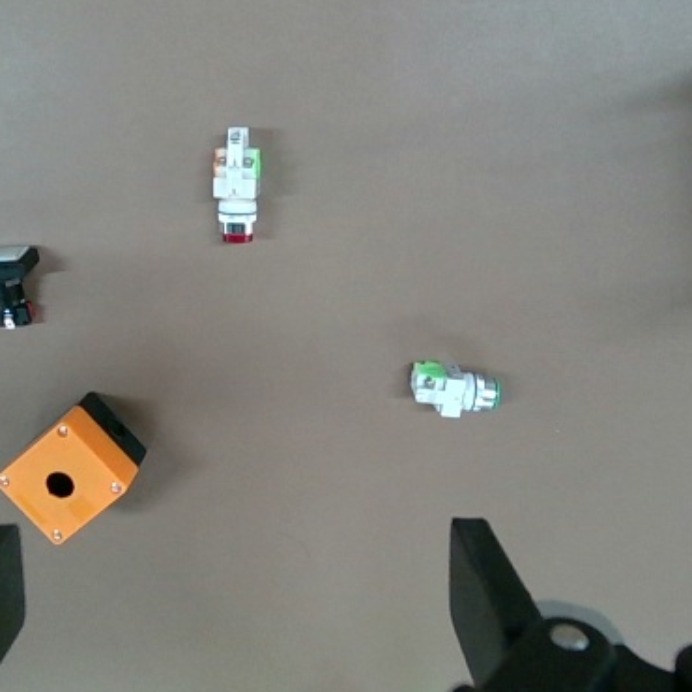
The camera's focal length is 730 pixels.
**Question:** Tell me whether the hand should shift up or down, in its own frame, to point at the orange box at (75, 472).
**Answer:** The gripper should go down.

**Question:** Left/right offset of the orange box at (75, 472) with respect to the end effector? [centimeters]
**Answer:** From here, 14.8 centimeters to the left.

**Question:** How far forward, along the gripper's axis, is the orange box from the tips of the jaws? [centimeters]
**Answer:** About 36.6 centimeters along the axis.

